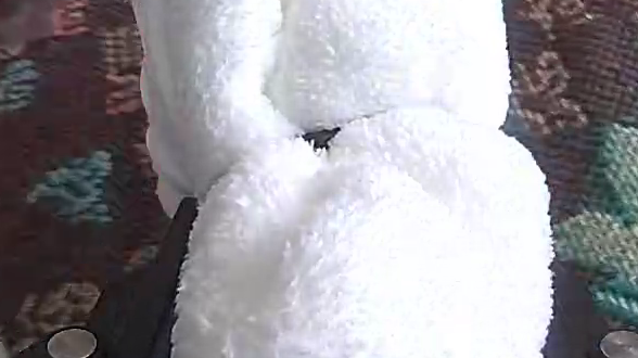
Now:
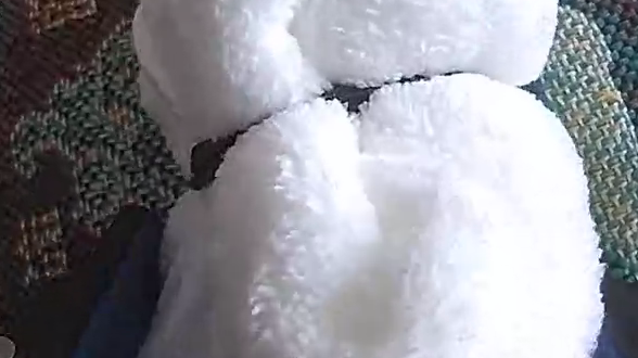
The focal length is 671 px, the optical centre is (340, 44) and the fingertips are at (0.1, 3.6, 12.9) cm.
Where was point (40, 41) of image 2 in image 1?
[153, 184]
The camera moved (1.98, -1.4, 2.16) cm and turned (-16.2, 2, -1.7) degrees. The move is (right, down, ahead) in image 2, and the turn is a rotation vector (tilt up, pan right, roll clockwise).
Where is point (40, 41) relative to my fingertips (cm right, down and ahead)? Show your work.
Match in image 1: (153, 184)
Lens distortion: too large to triangulate
Depth ~ 17.0 cm
Right of the camera ~ -8.2 cm
Down from the camera ~ -0.1 cm
Offset = (right, down, depth) - fingertips = (-8.2, -0.1, 17.0) - (0.1, 3.6, 12.9) = (-8.3, -3.7, 4.1) cm
Is that point where the fingertips would close? no
